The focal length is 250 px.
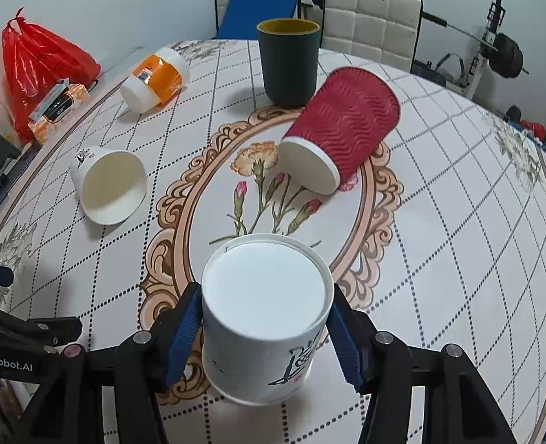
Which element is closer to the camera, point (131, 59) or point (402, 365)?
point (402, 365)

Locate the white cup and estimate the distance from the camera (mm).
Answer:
(264, 313), 87 mm

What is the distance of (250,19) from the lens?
69.3cm

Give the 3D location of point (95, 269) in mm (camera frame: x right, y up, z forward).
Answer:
(-151, -40, 173)

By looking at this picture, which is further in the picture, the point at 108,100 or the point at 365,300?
the point at 108,100

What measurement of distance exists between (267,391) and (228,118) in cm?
25.1

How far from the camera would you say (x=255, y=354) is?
0.085 meters

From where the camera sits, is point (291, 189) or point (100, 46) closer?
point (291, 189)

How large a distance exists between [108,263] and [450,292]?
0.276 m

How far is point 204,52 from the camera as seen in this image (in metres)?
0.367

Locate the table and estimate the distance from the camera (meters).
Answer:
(447, 252), 0.169 meters

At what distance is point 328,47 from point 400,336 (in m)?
1.017

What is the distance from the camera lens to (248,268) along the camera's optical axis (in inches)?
3.99

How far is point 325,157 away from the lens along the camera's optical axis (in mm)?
168

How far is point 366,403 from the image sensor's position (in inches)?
4.81

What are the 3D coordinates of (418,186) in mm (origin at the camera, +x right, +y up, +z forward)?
(134, 32, 201)

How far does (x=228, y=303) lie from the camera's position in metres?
0.089

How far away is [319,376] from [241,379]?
0.202 feet

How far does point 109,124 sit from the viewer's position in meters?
0.276
